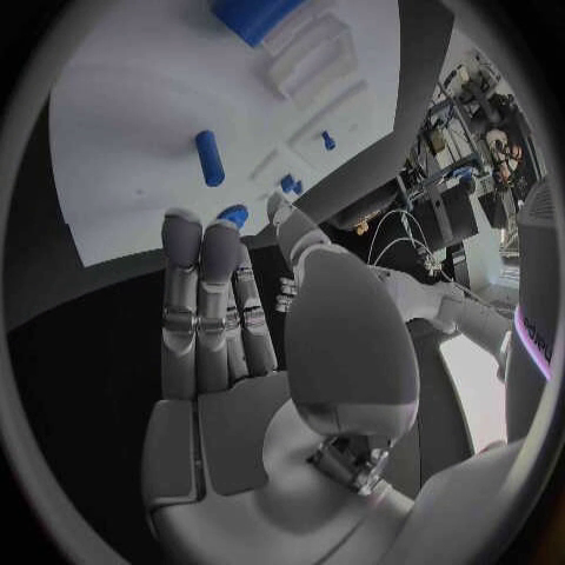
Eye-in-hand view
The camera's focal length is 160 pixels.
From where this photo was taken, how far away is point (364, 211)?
122.6 centimeters.
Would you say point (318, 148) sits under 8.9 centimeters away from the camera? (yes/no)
No.
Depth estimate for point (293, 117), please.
13.4 centimeters.
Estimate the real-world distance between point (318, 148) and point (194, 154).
16.9 centimeters.
